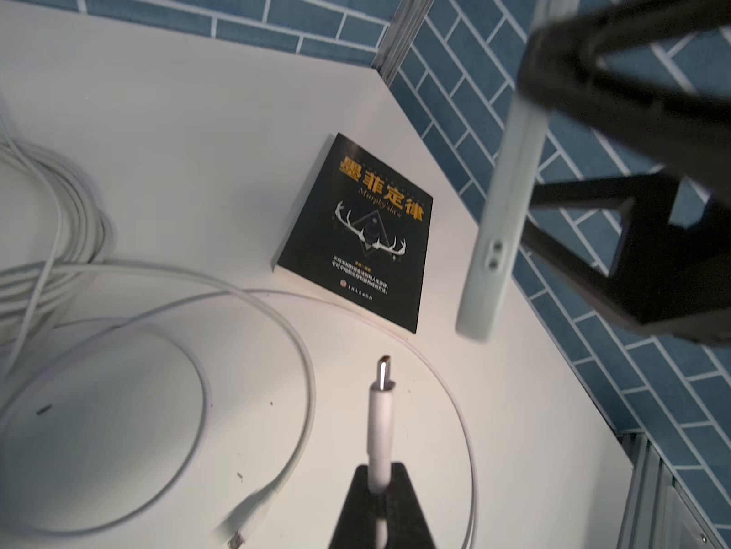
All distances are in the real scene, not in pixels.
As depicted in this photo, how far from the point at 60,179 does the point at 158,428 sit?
6.80 inches

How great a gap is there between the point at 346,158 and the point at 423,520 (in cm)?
33.8

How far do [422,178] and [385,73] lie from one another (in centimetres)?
23.8

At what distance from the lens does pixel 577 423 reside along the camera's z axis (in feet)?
1.254

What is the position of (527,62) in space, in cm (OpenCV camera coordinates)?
(3.5, -4.2, 6.5)

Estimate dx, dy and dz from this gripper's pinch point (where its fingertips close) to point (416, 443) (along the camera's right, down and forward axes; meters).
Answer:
(0.039, 0.082, 0.165)

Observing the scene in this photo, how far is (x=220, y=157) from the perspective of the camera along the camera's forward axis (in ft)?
0.962

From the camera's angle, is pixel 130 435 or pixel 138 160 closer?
pixel 130 435

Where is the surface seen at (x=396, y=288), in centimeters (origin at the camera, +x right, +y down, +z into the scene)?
(3.2, 1.4, 30.5)

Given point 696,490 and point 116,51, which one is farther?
point 696,490

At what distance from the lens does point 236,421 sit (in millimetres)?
206

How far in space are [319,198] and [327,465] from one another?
0.219 meters

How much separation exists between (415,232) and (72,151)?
296 millimetres

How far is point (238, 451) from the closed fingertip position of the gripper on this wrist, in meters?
0.147

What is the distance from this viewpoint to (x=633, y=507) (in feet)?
1.167

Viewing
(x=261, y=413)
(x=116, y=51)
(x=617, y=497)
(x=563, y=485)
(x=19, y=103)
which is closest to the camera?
(x=261, y=413)

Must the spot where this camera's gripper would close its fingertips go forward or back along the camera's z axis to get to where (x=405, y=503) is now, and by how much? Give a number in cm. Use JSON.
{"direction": "back", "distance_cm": 2.2}

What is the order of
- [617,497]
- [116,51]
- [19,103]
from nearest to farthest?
[19,103] < [116,51] < [617,497]

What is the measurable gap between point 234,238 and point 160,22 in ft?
0.835

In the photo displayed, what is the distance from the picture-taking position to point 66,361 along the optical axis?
18.1 centimetres

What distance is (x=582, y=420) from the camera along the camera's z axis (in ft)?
1.280

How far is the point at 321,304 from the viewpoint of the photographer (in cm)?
27.4

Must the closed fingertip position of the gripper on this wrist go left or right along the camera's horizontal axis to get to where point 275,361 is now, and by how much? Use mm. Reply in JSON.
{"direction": "left", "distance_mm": 73}

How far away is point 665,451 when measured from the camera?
1.371 ft

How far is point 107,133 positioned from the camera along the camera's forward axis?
0.254 m

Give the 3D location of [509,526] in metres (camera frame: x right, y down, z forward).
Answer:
(0.134, 0.219, 0.267)
